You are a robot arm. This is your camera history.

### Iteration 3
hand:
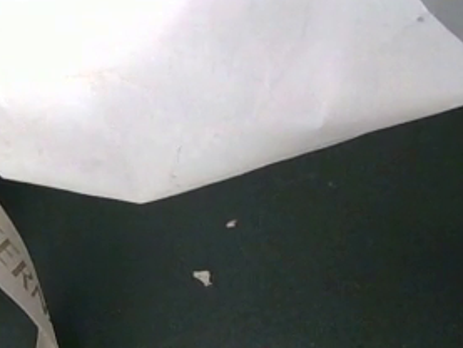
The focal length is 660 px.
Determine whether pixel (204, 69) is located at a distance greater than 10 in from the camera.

No


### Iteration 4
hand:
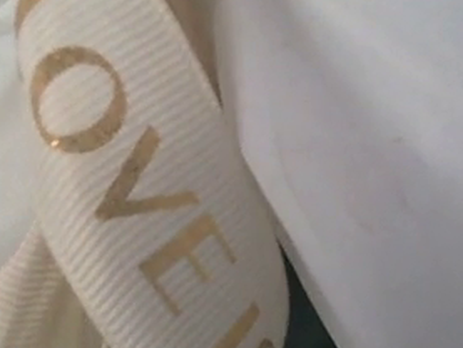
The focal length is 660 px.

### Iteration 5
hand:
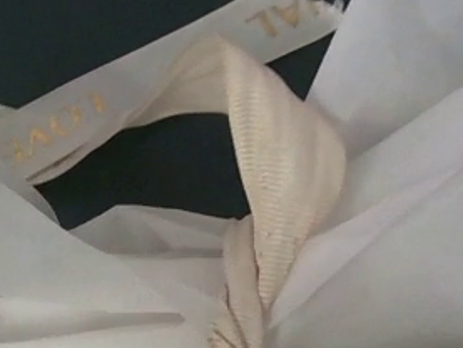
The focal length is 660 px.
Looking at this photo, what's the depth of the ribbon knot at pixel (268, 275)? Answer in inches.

About 5.0 in

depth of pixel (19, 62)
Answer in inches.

About 7.9 in

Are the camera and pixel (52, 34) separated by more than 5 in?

Yes


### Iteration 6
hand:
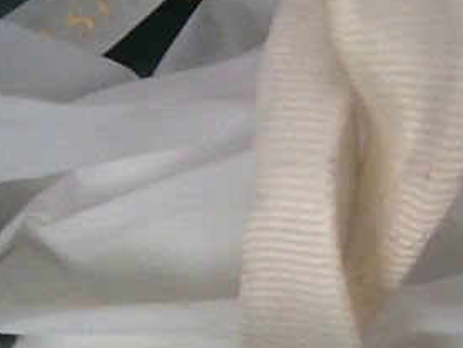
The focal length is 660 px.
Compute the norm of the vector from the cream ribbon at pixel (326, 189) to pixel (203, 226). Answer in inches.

About 1.2 in

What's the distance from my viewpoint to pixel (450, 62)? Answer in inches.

About 3.9 in

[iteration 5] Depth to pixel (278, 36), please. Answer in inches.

About 7.3 in

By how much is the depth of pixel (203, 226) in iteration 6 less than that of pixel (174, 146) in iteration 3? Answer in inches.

1.3 in

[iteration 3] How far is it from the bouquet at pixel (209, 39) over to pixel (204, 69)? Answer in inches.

About 0.2 in

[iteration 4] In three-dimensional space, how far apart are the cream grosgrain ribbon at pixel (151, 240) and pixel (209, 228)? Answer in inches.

About 0.3 in

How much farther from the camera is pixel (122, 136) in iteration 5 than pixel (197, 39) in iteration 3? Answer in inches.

2.0 in

